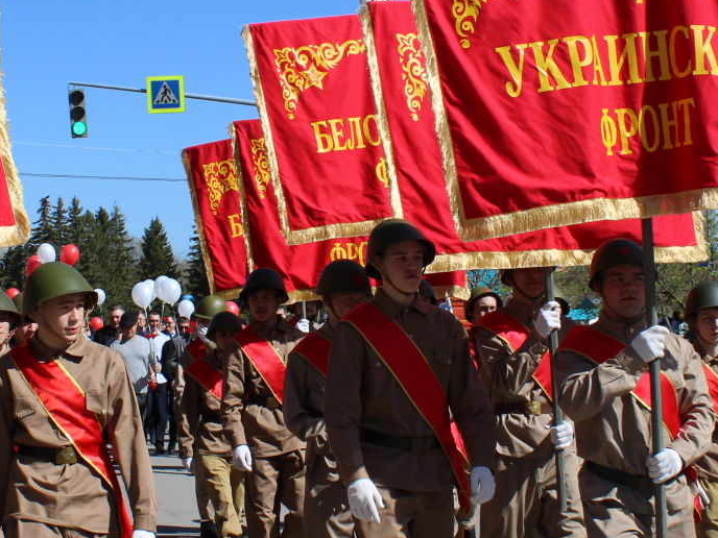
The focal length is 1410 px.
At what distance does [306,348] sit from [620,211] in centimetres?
210

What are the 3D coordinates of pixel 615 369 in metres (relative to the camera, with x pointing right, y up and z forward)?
(1.01, -0.40, 5.69)

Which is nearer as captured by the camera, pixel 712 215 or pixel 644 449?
pixel 644 449

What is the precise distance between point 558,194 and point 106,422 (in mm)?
2143

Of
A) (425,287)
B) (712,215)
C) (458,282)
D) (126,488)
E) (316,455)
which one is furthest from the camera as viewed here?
(712,215)

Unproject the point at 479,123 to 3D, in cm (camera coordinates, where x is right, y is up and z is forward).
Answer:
(52, 64, 620)

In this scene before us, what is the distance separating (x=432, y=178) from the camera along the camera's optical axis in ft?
31.4

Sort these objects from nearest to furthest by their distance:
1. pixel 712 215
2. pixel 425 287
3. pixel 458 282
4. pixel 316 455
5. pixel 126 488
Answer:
pixel 126 488, pixel 316 455, pixel 425 287, pixel 458 282, pixel 712 215

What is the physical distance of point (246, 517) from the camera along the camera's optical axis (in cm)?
872

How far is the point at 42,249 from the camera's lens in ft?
55.9

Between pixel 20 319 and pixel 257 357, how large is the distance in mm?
1886

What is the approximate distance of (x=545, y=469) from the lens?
7447 millimetres

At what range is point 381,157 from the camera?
10302 millimetres

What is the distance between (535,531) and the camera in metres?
7.50

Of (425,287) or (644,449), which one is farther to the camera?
(425,287)

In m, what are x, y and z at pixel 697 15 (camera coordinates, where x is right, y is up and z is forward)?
(1.42, 1.08, 6.08)

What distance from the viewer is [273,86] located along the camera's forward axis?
10.5 metres

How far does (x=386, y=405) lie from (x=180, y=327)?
58.8ft

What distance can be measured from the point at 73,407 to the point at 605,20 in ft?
9.20

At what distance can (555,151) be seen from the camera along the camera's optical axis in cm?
611

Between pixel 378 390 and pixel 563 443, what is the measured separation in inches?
39.5

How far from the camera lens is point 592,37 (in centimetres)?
615

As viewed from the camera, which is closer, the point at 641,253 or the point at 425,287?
the point at 641,253
